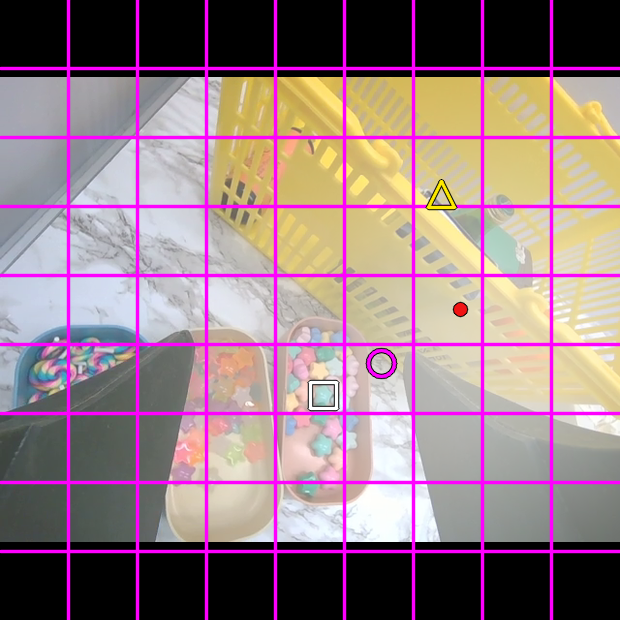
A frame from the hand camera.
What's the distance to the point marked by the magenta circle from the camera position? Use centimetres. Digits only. 49.0
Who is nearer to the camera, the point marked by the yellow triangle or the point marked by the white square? point marked by the white square
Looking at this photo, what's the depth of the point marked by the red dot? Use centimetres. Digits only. 32.7
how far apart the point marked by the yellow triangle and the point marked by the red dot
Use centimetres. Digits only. 29.9
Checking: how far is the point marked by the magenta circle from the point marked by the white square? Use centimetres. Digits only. 10.6
